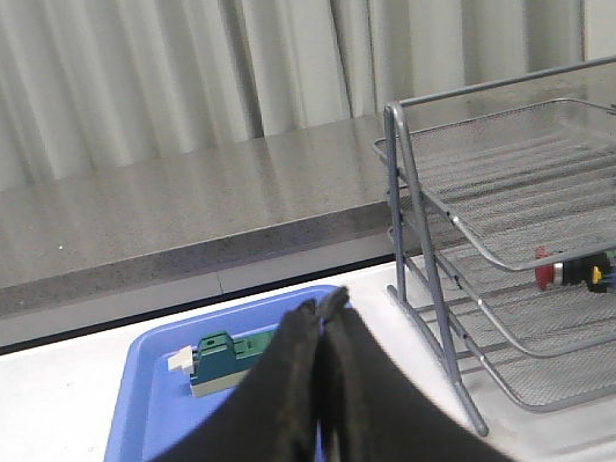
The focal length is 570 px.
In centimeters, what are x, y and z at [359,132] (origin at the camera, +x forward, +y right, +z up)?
(118.2, 10.8, 20.6)

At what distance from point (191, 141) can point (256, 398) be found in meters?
1.261

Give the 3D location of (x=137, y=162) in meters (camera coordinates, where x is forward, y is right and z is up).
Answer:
(1.292, -0.386, 0.155)

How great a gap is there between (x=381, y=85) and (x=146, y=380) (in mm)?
906

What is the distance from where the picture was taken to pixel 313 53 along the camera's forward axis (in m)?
1.262

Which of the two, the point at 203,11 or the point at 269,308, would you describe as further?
the point at 203,11

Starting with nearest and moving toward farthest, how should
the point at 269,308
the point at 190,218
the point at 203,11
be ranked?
the point at 269,308 < the point at 190,218 < the point at 203,11

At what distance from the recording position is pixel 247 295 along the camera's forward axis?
79.9 centimetres

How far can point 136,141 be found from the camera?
1.286 m

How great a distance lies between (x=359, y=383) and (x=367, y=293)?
2.150 feet

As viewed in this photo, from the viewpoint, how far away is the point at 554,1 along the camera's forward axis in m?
1.296

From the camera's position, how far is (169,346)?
2.244ft

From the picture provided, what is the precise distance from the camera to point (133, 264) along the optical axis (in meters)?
0.752

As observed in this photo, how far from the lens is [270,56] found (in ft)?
4.165

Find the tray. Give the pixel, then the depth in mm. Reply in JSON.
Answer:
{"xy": [169, 393], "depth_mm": 615}

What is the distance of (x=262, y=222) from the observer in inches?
30.83

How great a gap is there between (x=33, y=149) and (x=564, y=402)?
1204 millimetres

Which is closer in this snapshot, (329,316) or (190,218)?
(329,316)

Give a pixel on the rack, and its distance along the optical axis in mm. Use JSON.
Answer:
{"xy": [550, 160], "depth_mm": 616}
